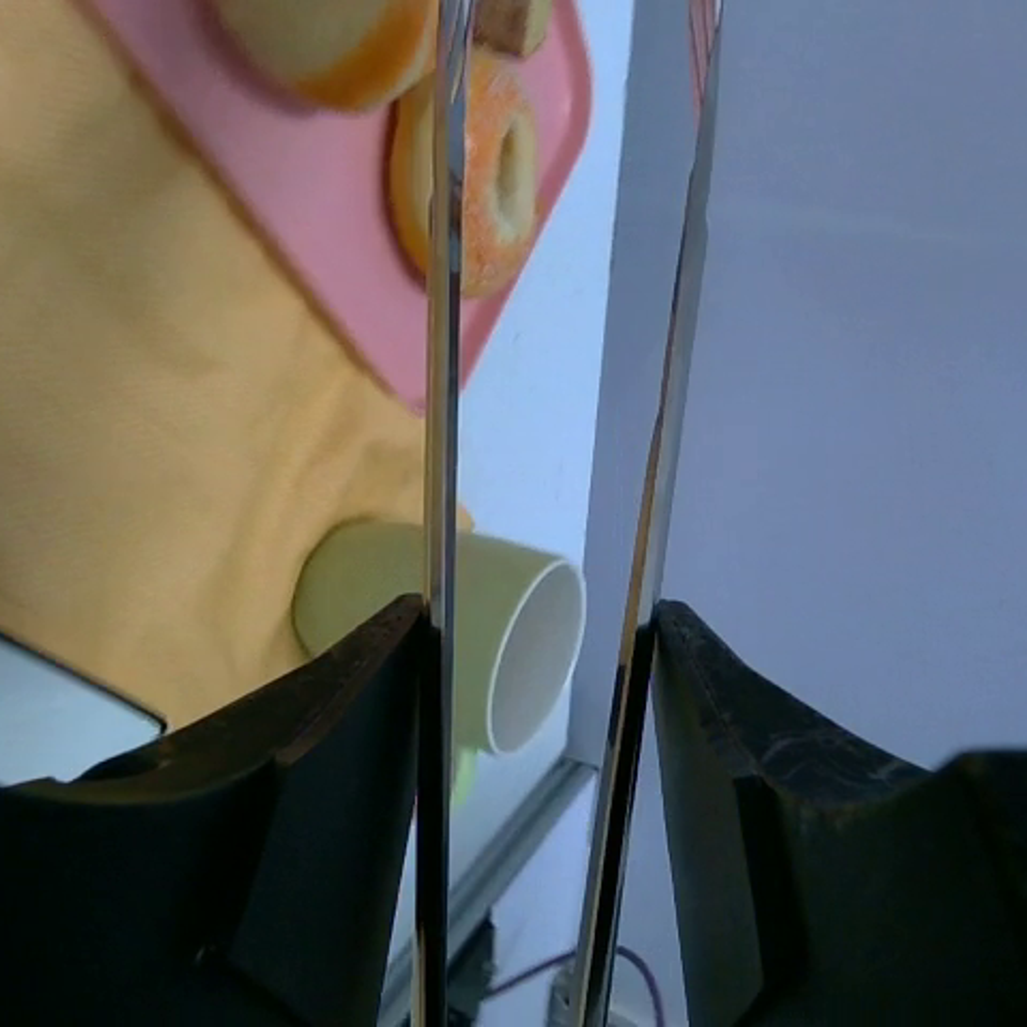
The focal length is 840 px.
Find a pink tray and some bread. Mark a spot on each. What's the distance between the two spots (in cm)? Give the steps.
Pink tray: at (302, 165), depth: about 28.9 cm
Bread: at (345, 54), depth: about 24.1 cm
Difference in the image plane: about 3.0 cm
Depth difference = 28.9 - 24.1 = 4.8 cm
Distance = sqrt(difference in the image plane^2 + depth difference^2) = sqrt(3.0^2 + 4.8^2) = 5.7 cm
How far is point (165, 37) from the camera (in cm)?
23.2
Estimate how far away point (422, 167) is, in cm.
32.7
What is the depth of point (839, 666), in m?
0.652
